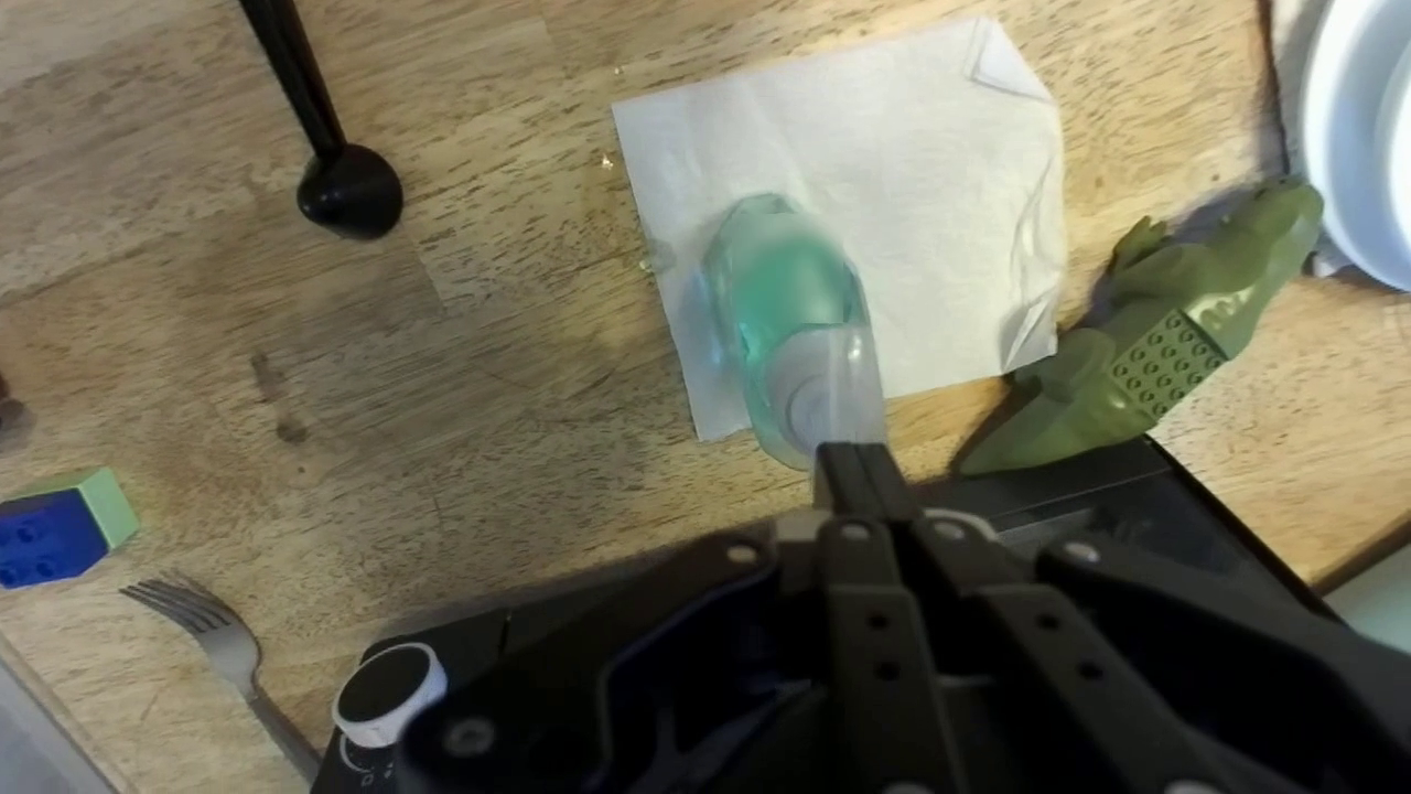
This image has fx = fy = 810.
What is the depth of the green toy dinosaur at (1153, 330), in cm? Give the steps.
Actual size ≈ 12.7 cm
Edges: (1050, 462), (1269, 184)
Apparent size = √((1269 − 1050)² + (462 − 184)²) = 354 px
Depth = focal length × actual size ÷ apparent size = 810 × 12.7 ÷ 354 = 29.1 cm
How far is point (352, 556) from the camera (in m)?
0.380
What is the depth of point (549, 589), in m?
0.390
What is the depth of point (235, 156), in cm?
31.0
